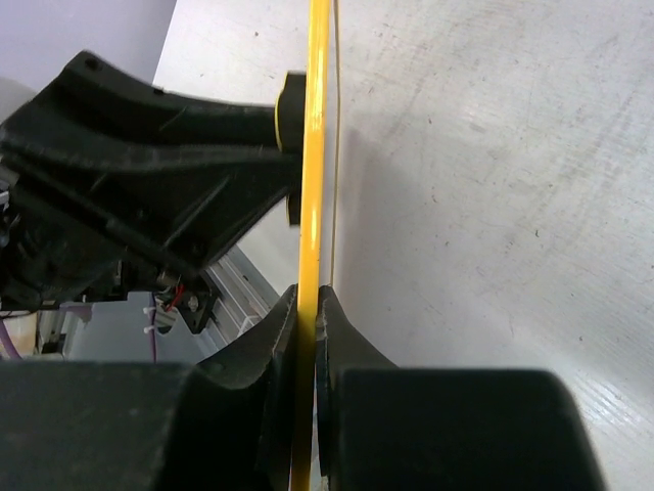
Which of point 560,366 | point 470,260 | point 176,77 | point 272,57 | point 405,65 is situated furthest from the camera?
point 176,77

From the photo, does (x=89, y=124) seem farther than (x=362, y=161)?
No

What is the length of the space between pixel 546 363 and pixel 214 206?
20.0 cm

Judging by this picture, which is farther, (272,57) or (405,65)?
(272,57)

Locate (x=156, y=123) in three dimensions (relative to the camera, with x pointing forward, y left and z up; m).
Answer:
(0.200, 0.086, 0.065)

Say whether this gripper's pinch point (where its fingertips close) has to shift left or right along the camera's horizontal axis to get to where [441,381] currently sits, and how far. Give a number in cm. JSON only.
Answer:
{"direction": "right", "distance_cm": 1.6}

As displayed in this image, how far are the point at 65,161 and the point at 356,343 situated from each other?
0.139m

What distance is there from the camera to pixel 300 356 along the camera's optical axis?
108 mm

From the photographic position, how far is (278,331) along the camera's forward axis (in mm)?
101

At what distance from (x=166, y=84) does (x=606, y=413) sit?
25.82 inches

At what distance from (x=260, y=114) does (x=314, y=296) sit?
0.118 metres

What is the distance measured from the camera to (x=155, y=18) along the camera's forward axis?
636 millimetres

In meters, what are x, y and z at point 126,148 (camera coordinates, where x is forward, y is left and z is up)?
(0.169, 0.086, 0.044)

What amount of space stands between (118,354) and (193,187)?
60.4 centimetres

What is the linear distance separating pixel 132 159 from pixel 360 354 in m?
0.134

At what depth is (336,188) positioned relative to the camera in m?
0.347

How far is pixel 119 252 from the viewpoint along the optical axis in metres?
0.195

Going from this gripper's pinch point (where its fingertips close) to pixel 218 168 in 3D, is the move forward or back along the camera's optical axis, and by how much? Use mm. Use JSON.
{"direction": "forward", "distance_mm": 23}

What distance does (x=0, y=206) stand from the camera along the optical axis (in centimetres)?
21.0

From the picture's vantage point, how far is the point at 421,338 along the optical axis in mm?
280

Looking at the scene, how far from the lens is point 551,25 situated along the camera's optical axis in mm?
235

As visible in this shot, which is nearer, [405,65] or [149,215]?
[149,215]

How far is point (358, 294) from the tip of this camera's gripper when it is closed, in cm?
17.7

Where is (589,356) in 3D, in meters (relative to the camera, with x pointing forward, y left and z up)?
(0.211, -0.139, -0.056)

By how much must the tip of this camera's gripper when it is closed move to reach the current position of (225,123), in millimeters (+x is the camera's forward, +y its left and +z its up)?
(49, 45, 80)

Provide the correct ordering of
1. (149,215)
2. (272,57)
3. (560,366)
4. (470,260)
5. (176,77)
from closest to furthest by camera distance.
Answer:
(149,215), (560,366), (470,260), (272,57), (176,77)

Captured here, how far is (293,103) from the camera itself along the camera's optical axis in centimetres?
16.3
